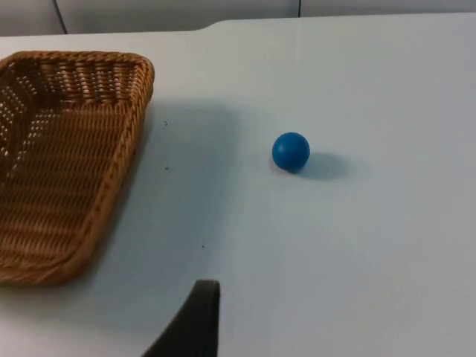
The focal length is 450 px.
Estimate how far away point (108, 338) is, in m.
0.393
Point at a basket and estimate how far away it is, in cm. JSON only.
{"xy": [73, 105], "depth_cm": 57.9}
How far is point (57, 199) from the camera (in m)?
0.484
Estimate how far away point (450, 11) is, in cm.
72.4
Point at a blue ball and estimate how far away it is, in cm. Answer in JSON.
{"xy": [291, 150], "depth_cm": 48.1}
